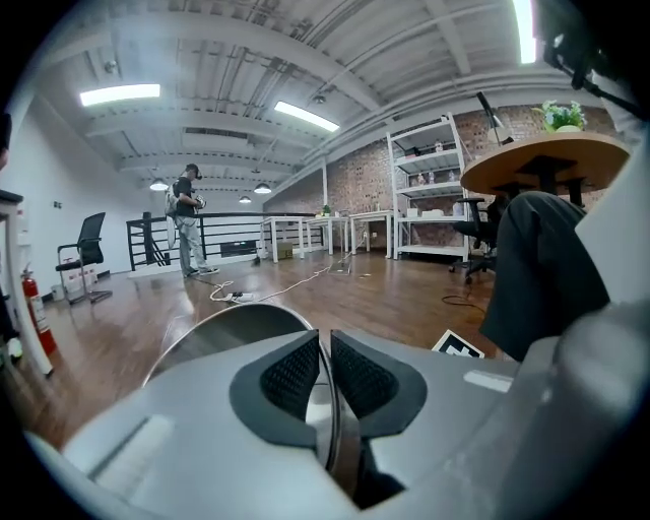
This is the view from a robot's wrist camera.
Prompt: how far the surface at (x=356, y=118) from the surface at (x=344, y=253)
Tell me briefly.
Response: Somewhere around 2.85 meters.

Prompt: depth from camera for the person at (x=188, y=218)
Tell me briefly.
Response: 1.59 meters or so.

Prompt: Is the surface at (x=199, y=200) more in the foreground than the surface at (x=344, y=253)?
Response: yes

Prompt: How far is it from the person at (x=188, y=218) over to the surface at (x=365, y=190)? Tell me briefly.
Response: 3.22 meters or so.

